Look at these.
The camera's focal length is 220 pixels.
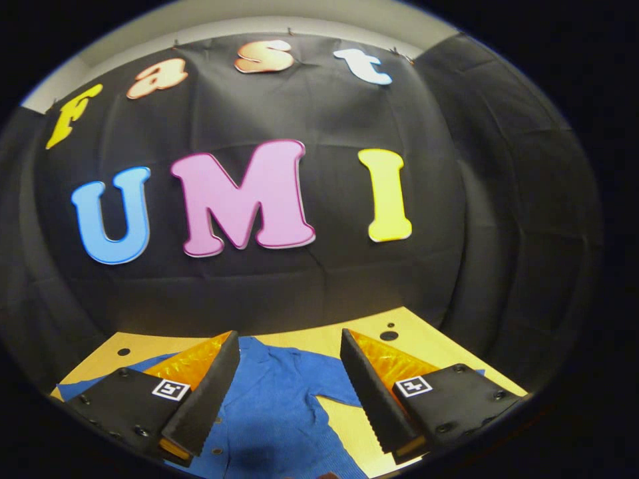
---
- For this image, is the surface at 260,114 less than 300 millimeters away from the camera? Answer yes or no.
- No.
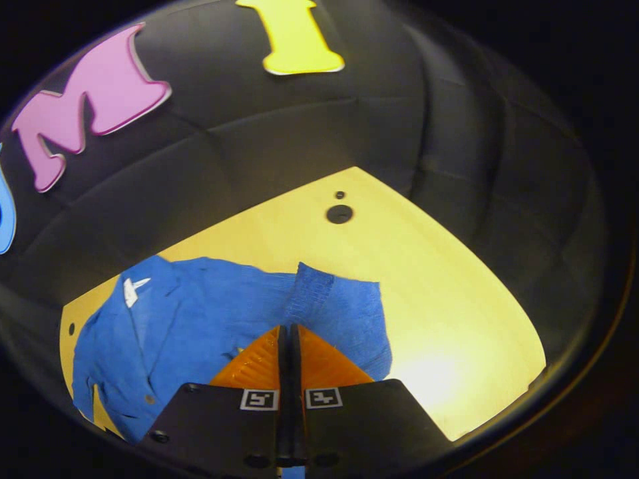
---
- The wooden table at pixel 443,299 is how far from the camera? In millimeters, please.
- It's 248 millimeters away.
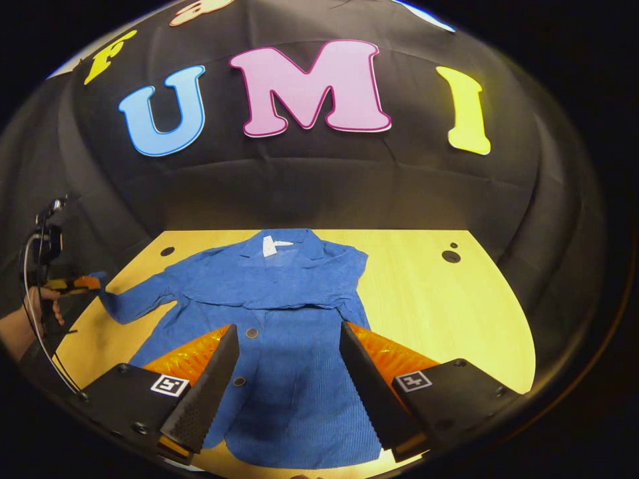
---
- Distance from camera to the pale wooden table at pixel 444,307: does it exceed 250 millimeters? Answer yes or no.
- Yes.
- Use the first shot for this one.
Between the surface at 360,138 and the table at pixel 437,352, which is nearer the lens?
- The table at pixel 437,352 is closer.
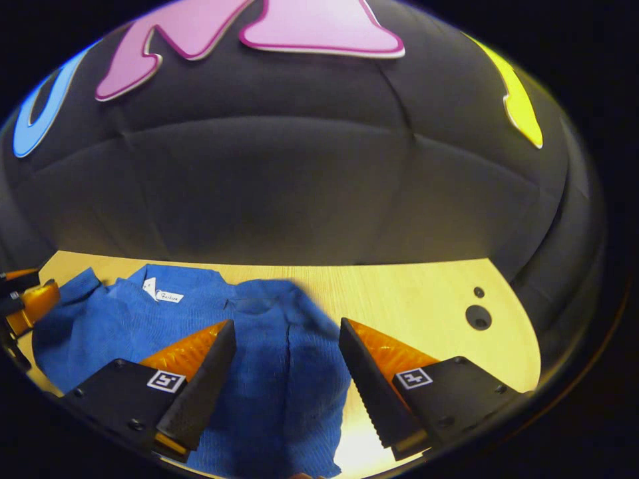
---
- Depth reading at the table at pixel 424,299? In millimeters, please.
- It's roughly 267 millimeters from the lens.
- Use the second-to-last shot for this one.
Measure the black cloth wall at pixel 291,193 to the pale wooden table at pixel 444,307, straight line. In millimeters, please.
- Roughly 485 millimeters.
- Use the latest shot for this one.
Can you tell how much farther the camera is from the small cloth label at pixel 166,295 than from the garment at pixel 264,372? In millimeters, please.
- My estimate is 73 millimeters.
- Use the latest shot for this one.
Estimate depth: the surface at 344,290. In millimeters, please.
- Roughly 279 millimeters from the viewpoint.
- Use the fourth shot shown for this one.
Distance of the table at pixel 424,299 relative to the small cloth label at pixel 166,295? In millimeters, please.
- I get 363 millimeters.
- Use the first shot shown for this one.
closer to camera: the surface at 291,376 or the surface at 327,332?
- The closer one is the surface at 291,376.
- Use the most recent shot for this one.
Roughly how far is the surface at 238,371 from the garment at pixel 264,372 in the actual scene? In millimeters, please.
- It comes to 25 millimeters.
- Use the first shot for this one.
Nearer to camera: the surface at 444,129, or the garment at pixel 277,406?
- Pretty sure it's the garment at pixel 277,406.
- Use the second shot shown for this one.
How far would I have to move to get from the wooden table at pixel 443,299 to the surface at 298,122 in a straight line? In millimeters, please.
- They're about 414 millimeters apart.
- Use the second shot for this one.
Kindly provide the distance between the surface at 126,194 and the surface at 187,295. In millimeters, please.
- That's roughly 250 millimeters.
